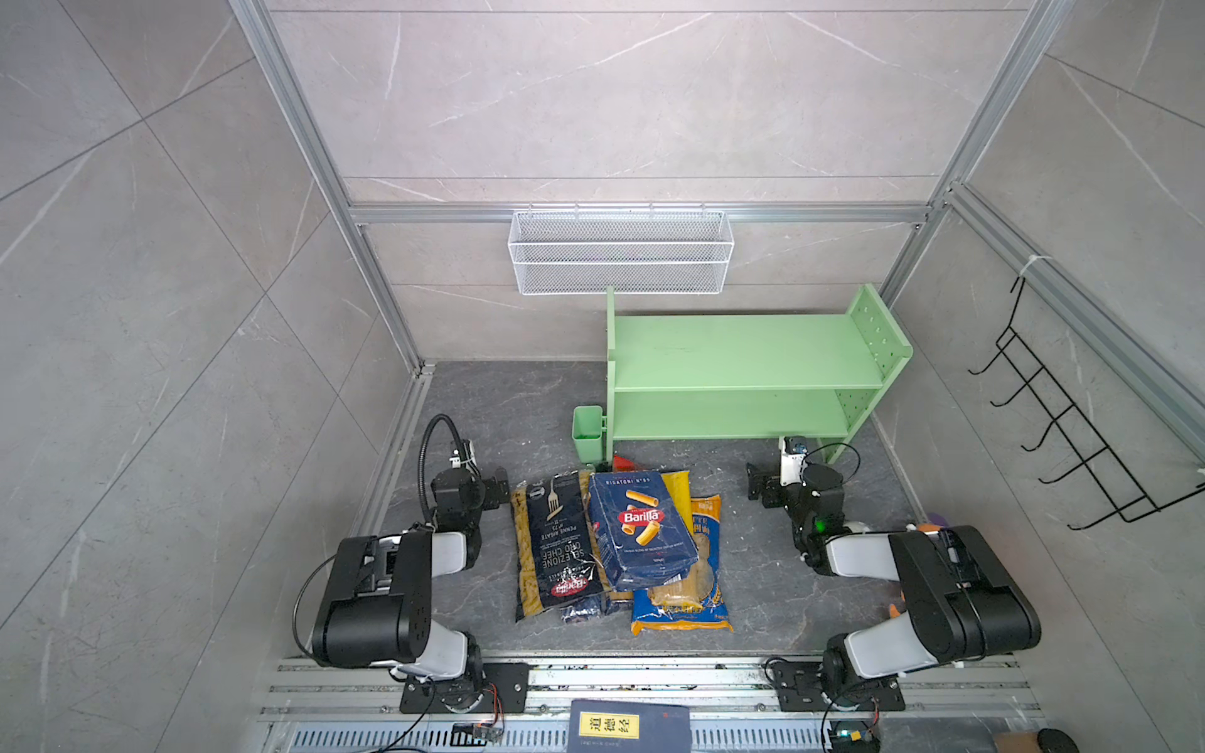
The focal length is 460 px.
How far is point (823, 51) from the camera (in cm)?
74.0
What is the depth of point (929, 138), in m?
0.843
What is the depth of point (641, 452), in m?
1.048
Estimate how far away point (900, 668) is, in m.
0.568
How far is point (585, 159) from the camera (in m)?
0.860
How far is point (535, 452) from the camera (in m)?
1.047
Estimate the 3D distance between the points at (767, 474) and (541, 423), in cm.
53.2
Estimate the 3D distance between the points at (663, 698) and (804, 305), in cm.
90.3
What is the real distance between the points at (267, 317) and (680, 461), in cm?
81.7
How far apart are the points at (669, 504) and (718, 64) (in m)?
0.746
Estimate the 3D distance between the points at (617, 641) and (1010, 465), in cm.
74.8
